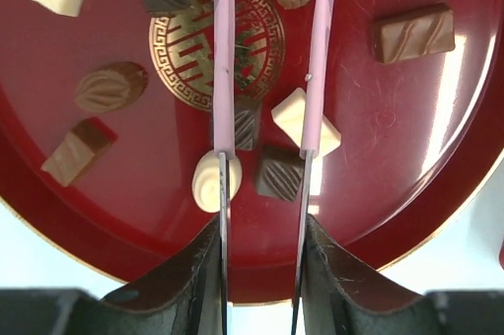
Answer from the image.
Q1. What about the red tray near (21,57), within 10 cm of the jaw tips? Answer yes or no.
A1. no

Q2. What is the distance between the camera and the dark brown chocolate near (279,168)? Use cm. Leave out the unit.
A2. 20.7

Q3. What's the horizontal offset of the dark brown chocolate near (279,168) from the tool tip in this view? Use cm. Leave out the unit. Use signs: + is right.
A3. 0.8

